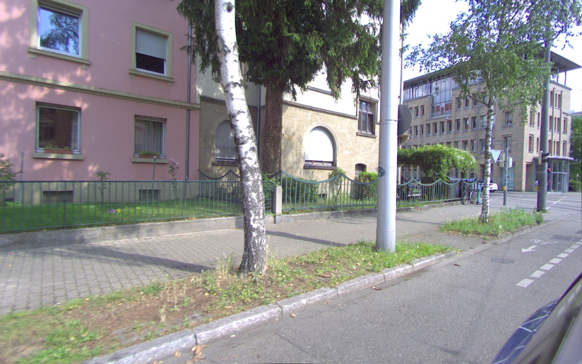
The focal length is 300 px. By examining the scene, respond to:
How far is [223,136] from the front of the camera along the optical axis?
14.0 m

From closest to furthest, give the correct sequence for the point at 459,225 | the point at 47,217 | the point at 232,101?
the point at 232,101 < the point at 47,217 < the point at 459,225

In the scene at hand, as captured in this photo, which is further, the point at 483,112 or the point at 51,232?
the point at 483,112

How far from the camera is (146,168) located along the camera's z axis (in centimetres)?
1174

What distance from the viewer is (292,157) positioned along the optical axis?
13.7m

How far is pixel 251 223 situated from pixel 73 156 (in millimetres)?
7052

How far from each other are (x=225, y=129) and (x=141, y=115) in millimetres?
3691

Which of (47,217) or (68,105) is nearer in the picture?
(47,217)

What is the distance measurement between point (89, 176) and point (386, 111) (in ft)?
33.3

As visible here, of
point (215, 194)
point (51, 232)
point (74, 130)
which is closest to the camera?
point (51, 232)

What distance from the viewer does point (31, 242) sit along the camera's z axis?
5.05 metres

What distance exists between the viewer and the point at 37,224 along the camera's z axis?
5618mm

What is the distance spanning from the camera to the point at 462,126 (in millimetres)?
45395

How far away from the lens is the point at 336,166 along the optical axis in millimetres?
15598

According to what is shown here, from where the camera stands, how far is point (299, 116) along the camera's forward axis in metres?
13.9

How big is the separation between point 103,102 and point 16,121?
2.51m

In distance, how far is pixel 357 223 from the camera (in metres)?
9.17

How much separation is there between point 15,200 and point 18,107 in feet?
9.12

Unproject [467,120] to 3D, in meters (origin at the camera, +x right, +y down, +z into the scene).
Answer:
(27.32, -8.47, 45.48)

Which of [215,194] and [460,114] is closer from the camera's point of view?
[215,194]

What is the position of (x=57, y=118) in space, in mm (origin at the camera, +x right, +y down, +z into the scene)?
(-10552, -2659, 13838)

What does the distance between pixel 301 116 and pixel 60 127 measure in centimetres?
1117

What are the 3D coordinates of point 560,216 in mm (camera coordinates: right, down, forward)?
(11772, 1570, 12967)
